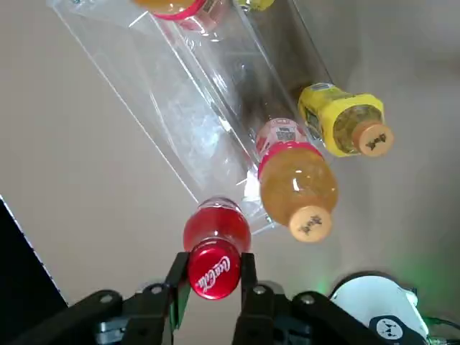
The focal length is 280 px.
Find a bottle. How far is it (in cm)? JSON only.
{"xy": [218, 251], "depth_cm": 13.8}
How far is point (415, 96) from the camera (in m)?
0.42
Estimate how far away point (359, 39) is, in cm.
40.1
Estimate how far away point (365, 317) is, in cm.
48.8
